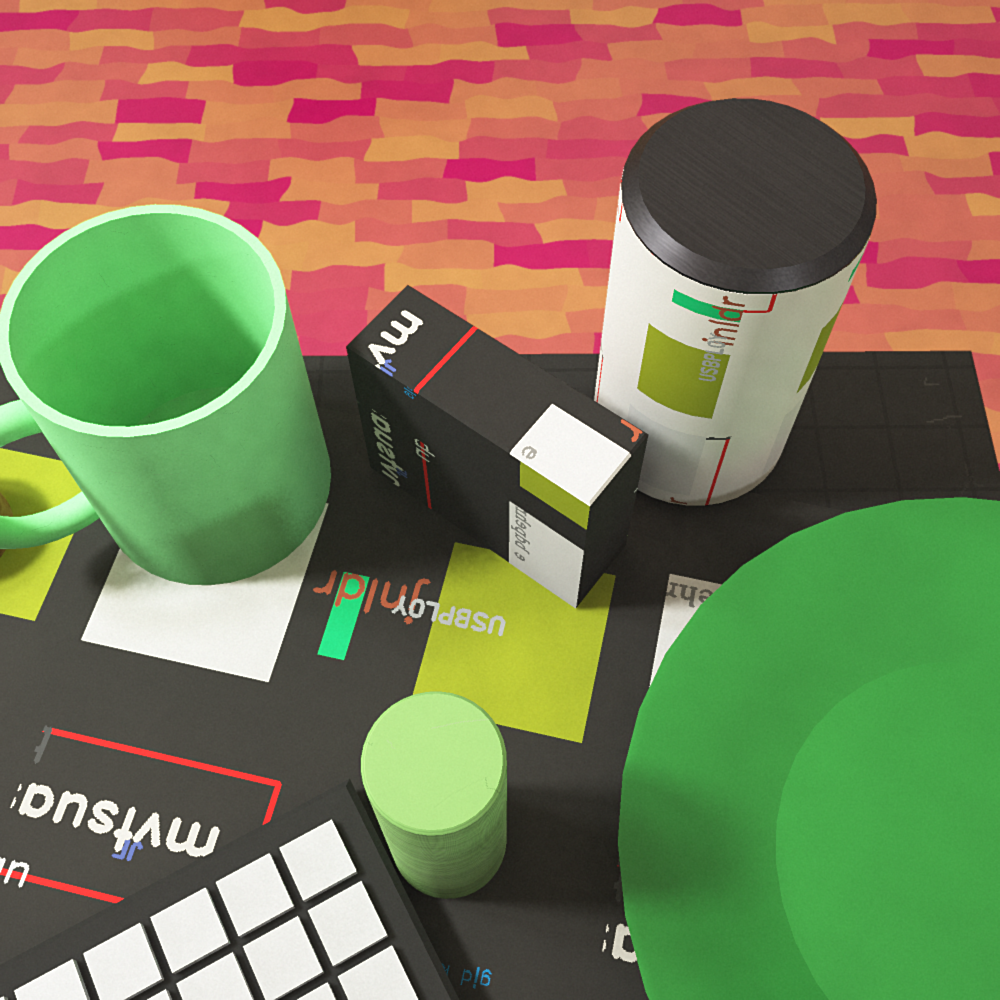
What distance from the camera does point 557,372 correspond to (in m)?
0.422

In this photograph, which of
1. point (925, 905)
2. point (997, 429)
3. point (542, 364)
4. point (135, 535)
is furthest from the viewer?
point (997, 429)

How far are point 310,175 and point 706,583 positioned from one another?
108.9cm

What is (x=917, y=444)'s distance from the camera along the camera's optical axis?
16.05 inches

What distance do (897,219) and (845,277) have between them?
43.70 inches

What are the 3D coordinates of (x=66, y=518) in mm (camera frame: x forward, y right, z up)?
(366, -134, -6)

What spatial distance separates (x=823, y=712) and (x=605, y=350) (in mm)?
128

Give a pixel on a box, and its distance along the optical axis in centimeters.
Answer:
[496,443], 32.5 centimeters

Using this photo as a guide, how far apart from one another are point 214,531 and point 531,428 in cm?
10.2

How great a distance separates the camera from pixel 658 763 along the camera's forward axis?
0.334 m

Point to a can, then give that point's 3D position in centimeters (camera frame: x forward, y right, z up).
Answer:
(727, 288), at (29.2, 5.6, 5.2)

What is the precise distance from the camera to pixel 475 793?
267 millimetres

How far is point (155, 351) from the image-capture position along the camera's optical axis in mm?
388

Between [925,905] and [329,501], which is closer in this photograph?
[925,905]

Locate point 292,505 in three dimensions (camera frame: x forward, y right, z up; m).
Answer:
(0.369, -0.065, -0.002)

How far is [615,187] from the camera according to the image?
1345 millimetres

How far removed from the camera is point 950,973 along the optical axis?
324 mm

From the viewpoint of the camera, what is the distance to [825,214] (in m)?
0.297

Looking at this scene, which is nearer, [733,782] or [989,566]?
[733,782]
